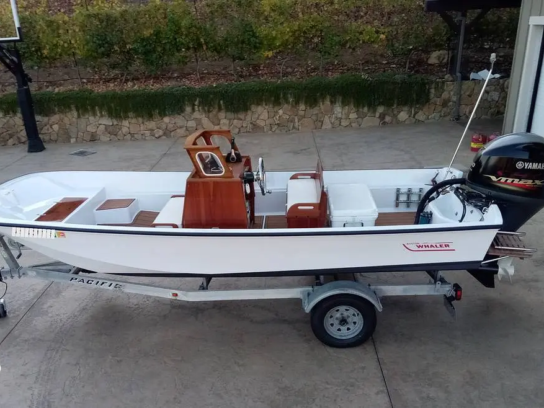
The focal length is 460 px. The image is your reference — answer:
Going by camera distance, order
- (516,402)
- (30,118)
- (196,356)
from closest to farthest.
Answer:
1. (516,402)
2. (196,356)
3. (30,118)

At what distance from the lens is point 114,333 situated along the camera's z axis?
399cm

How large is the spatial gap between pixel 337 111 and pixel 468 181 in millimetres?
7373

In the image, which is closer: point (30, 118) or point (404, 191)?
point (404, 191)

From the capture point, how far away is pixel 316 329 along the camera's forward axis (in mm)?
3655

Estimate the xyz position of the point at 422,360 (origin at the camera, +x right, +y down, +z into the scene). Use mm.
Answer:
(1137, 1188, 3524)

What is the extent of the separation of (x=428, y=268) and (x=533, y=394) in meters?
1.05

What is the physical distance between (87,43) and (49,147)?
256 centimetres

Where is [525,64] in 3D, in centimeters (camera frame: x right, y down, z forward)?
(414, -227, 763)

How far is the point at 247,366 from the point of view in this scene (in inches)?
139

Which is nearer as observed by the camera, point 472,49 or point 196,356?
point 196,356

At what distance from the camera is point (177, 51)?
10906mm

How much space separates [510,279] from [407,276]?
0.93 m

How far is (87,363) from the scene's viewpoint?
3638 mm

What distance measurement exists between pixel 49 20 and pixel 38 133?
2.62 metres

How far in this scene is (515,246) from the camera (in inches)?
133

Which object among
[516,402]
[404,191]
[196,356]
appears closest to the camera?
[516,402]

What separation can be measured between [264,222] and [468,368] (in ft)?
6.58

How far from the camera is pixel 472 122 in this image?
10660mm

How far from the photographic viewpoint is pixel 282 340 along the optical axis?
3819 millimetres

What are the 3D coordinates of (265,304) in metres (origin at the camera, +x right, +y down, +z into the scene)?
(-0.07, 0.95, 4.35)

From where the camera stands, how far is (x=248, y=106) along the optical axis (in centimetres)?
1061
